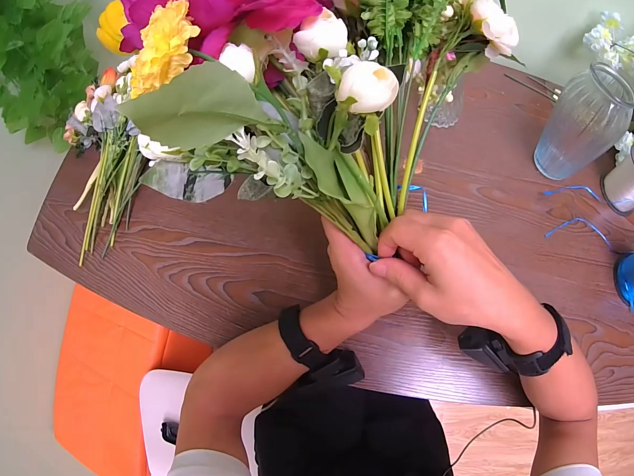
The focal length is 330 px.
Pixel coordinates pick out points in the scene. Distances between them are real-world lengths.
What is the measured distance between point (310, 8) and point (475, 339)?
0.944 ft

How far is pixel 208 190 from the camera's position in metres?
0.224

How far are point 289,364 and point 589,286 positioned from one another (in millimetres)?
410

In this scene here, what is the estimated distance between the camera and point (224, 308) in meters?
0.392

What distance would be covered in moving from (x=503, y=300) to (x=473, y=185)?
0.261 metres

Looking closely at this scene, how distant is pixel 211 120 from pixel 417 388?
33.8 cm

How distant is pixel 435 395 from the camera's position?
328 mm

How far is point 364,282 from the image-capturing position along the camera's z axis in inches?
10.76

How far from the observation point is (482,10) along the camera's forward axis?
0.165 meters

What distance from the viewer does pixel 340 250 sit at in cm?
26.9

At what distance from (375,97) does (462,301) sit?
149 mm

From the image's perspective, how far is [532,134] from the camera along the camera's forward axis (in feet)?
1.448

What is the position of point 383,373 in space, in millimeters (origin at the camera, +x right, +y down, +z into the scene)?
(70, 153, 343)

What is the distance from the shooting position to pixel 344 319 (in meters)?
0.304

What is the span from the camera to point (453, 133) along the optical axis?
1.484 feet

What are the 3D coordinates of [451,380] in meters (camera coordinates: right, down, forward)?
(0.149, 0.167, 0.329)

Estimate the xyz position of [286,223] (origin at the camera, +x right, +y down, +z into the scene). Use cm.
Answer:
(-4.0, -1.8, 42.4)
